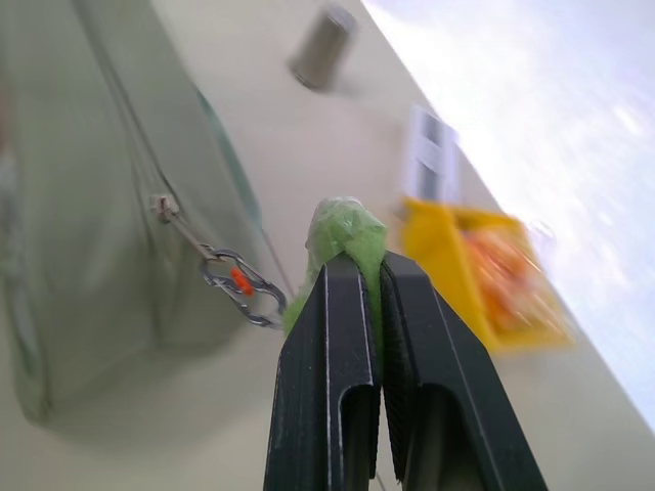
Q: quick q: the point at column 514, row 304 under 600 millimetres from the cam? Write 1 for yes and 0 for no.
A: 1
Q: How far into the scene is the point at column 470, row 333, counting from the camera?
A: Around 6.6 centimetres
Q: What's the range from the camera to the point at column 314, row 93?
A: Around 50.8 centimetres
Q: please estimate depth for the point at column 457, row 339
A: Around 6.5 centimetres
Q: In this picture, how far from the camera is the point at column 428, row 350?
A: Around 6.2 centimetres
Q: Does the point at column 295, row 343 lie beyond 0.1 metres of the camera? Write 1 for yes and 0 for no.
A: 0
